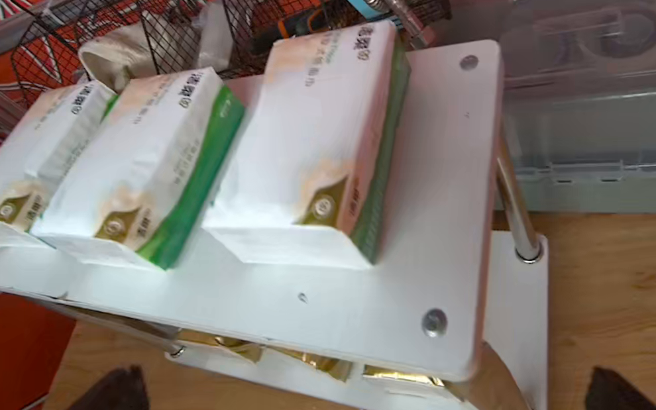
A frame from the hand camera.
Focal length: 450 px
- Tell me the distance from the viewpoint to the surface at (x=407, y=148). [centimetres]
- ~26.9cm
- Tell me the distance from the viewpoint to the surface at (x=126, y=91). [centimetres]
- ~35.5cm
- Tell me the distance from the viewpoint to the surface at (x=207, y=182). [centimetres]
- ~33.1cm
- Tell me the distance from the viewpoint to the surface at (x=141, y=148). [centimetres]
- ~30.6cm
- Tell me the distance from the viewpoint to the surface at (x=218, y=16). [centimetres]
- ~53.5cm
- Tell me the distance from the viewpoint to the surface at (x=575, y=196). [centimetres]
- ~50.0cm
